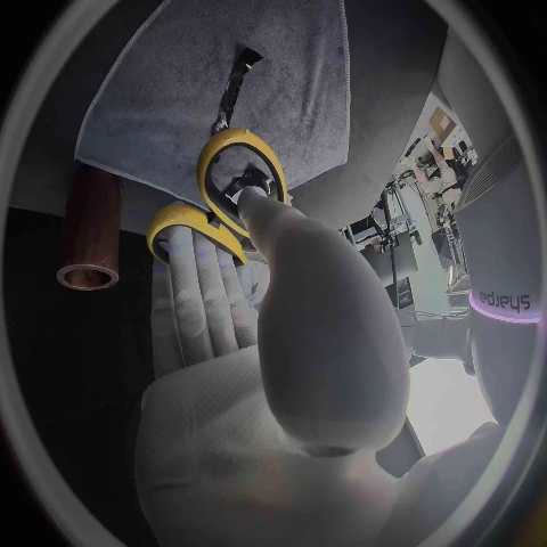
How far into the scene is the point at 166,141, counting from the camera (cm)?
The point at 166,141 sits about 13.5 cm away.

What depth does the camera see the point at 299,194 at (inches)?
13.5 in.

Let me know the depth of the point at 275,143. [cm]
It's 19.8 cm away.

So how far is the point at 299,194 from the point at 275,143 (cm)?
Somewhere around 15.7 cm.

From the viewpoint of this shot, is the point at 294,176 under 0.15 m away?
Nope

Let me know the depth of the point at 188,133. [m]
Maybe 0.141 m.

